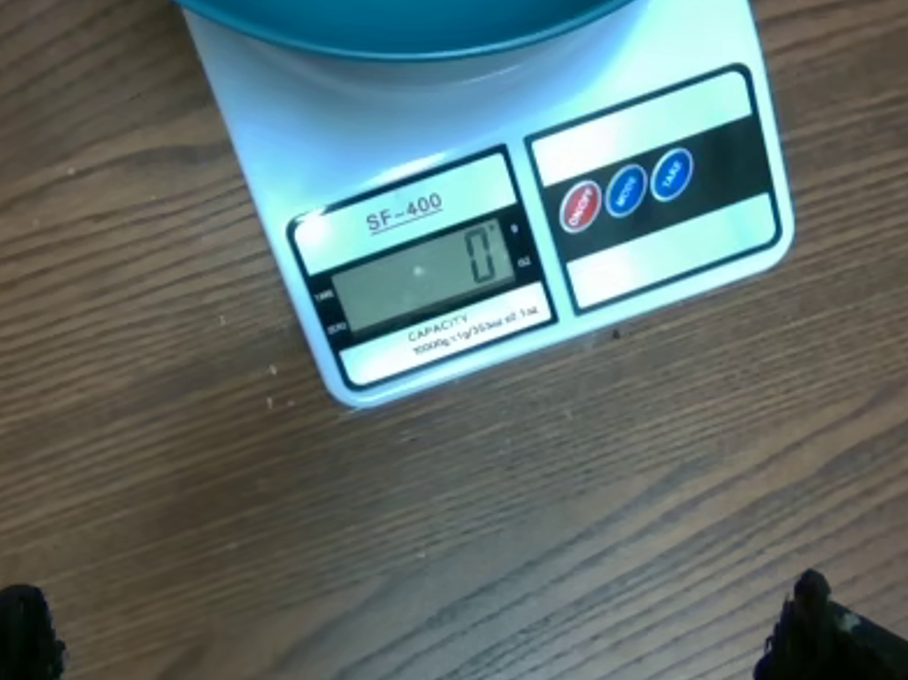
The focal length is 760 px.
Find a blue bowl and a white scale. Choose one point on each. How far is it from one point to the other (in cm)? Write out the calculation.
Blue bowl: at (349, 1), depth ≈ 19.5 cm
White scale: at (514, 196), depth ≈ 22.1 cm
Difference in the image plane ≈ 6.4 cm
Depth difference = 22.1 - 19.5 = 2.6 cm
Distance = √(difference in the image plane² + depth difference²) = √(6.4² + 2.6²) = 6.9 cm
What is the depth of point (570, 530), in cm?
25.9
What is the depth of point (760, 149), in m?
0.222
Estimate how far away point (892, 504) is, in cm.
26.2
